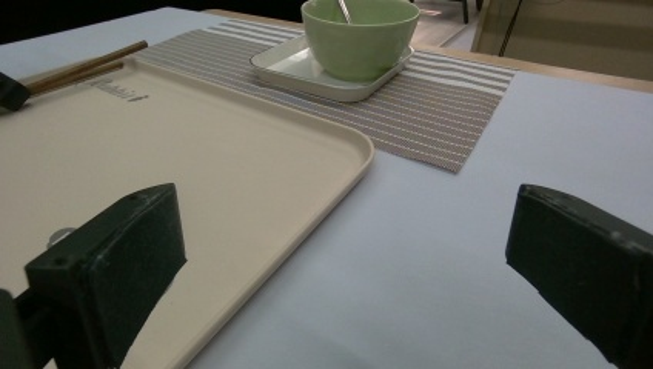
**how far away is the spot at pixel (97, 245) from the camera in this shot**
58 mm

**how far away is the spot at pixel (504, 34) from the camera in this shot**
1277 mm

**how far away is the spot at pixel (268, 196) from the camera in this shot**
222 mm

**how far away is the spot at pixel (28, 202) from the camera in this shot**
221 mm

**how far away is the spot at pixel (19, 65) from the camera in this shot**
412 mm

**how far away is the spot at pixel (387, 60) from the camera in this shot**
335 mm

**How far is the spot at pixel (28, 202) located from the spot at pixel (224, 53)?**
294 mm

